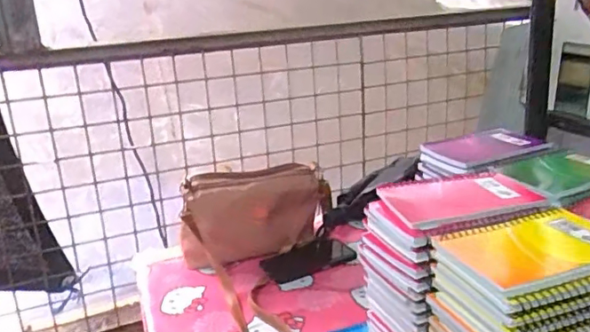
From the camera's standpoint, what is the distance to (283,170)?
3.193 feet

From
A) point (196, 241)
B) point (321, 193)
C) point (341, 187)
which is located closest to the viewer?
point (196, 241)

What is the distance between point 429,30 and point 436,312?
85.7 centimetres

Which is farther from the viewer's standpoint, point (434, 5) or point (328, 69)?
point (434, 5)

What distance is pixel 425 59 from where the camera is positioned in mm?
1184

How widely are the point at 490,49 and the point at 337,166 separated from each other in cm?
45.4

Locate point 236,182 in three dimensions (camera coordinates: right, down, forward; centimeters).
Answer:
(-10.2, 2.8, 94.0)

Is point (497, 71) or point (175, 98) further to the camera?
point (497, 71)

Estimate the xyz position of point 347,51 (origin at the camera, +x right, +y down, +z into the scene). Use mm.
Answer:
(107, -234, 1087)

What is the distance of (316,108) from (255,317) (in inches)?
18.65

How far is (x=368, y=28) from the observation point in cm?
110.5

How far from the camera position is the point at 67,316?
1021 mm

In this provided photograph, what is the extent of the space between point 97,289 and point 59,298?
6.5 cm

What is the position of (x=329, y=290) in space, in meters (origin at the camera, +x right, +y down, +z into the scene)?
(0.056, 0.202, 0.879)

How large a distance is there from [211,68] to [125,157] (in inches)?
8.96

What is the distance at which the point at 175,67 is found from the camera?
974mm

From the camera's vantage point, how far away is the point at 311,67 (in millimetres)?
1069

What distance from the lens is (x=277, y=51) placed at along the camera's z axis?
40.92 inches

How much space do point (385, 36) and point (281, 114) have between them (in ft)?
0.909

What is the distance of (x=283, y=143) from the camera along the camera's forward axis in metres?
1.091

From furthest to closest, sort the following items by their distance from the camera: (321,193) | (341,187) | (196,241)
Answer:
(341,187) → (321,193) → (196,241)

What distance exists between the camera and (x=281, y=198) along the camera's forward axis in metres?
0.941
